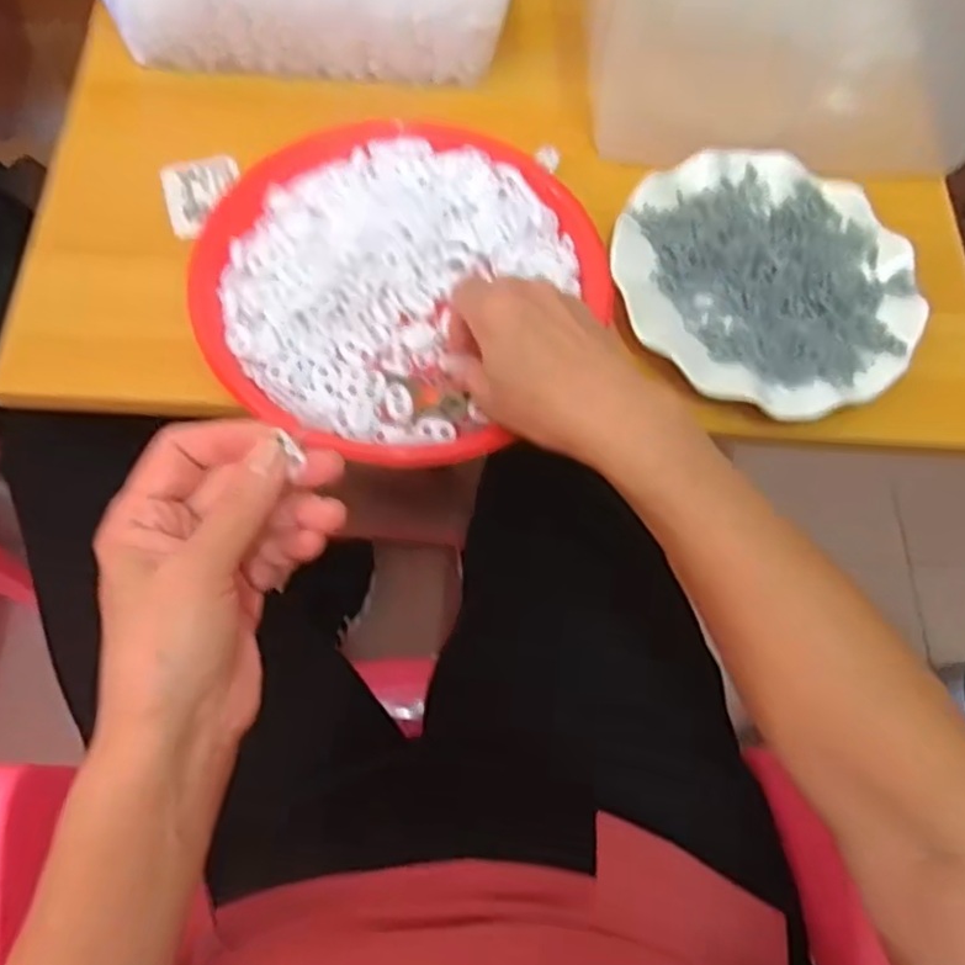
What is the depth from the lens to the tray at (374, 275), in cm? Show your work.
Edge pixels: (186, 294), (615, 294)
Actual size across the view ≈ 25.6 cm
Size in pixels = 615 - 186 = 429 px
Focal length ≈ 800 px
Distance = focal length * actual size / size in pixels = 800 * 25.6 / 429 = 47.7 cm
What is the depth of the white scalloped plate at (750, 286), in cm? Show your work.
Edge pixels: (616, 286), (921, 288)
Actual size across the view ≈ 18.8 cm
Size in pixels = sqrt((921 - 616)^2 + (288 - 286)^2) = 305 px
Distance = focal length * actual size / size in pixels = 800 * 18.8 / 305 = 49.3 cm
